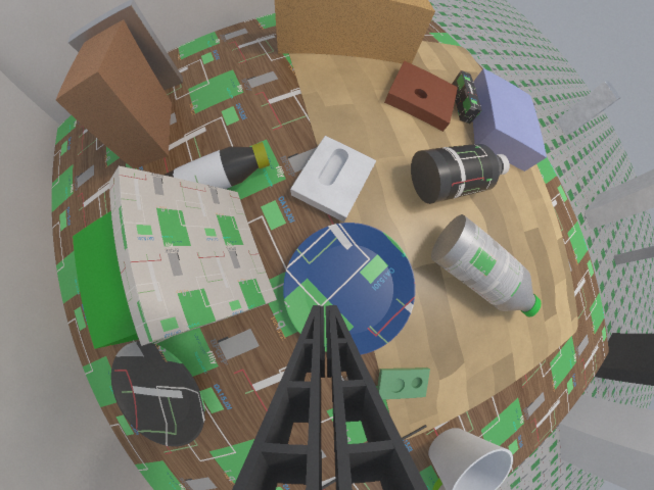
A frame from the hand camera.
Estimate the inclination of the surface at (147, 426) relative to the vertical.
approximately 57 deg
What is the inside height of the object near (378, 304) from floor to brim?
approximately 1.3 cm
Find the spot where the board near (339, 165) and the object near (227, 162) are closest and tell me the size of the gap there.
approximately 3.7 cm
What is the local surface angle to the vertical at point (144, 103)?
approximately 0 deg
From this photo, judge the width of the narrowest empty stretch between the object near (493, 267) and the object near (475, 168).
approximately 2.2 cm
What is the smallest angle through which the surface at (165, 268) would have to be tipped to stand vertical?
approximately 28 deg
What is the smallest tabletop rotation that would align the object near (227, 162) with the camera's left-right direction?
approximately 21 deg
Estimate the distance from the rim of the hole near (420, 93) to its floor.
approximately 1.3 cm
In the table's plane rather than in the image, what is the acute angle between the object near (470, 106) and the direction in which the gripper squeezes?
approximately 83 deg
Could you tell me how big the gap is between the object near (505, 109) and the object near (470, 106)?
approximately 0.7 cm
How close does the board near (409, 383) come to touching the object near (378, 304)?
approximately 2.8 cm
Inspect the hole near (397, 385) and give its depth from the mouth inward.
approximately 0.5 cm
